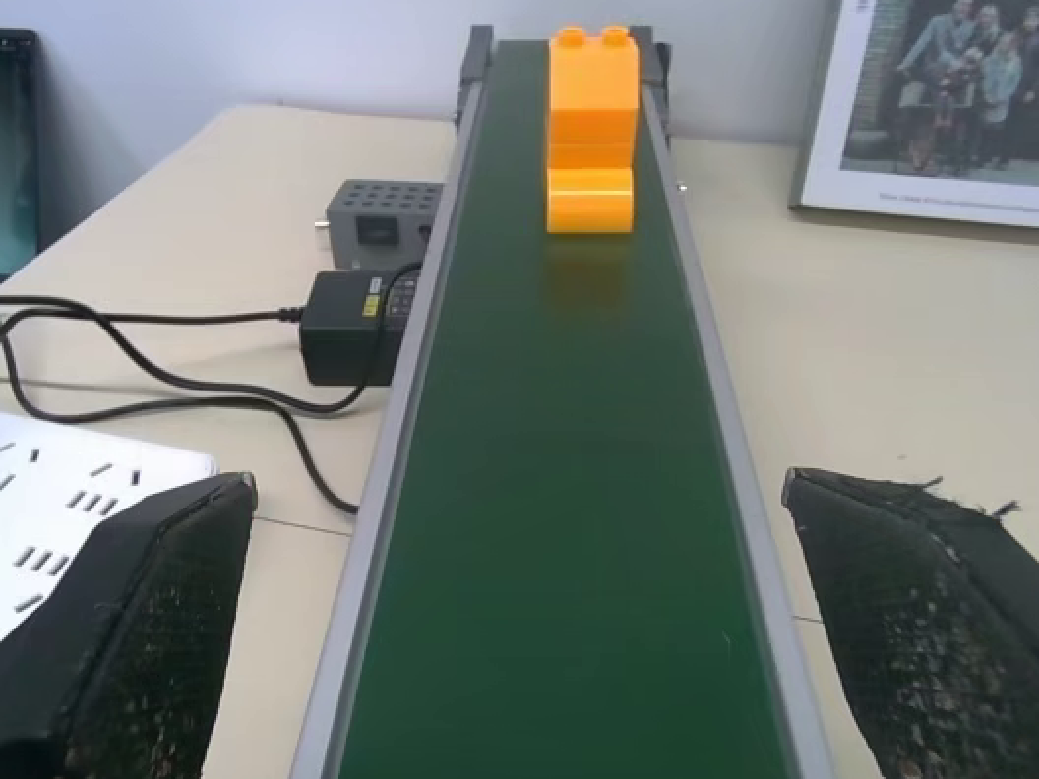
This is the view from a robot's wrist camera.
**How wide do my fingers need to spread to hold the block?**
3.1 centimetres

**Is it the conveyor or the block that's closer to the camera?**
The conveyor

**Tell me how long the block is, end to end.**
7.6 centimetres

